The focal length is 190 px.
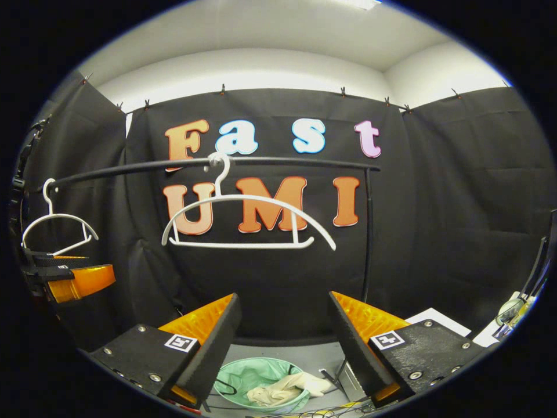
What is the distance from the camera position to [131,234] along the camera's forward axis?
889mm

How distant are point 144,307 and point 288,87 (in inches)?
77.05

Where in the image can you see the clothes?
(285, 387)

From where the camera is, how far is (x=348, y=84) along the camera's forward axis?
42.57 inches

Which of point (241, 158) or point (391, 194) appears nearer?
point (241, 158)

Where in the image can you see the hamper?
(242, 377)

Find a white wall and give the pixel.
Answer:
(256, 67)

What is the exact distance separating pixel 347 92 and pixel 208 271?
1.778 meters

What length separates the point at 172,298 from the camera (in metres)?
1.053

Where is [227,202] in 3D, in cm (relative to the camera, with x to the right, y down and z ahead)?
(-29.0, -4.4, 103.2)

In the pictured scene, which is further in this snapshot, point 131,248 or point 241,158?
point 131,248

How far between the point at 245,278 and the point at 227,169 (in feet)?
3.138

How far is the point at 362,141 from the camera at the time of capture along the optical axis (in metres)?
1.070

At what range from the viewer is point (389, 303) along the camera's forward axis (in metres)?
1.180

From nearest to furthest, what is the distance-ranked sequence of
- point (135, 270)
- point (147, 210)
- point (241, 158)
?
point (241, 158), point (135, 270), point (147, 210)

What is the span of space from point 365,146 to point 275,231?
2.846 feet

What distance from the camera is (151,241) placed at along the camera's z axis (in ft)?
3.295

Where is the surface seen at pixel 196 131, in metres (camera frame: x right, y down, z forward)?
(-0.511, -0.552, 0.986)

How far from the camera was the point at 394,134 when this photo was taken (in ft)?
3.560

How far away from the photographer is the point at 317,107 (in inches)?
40.83
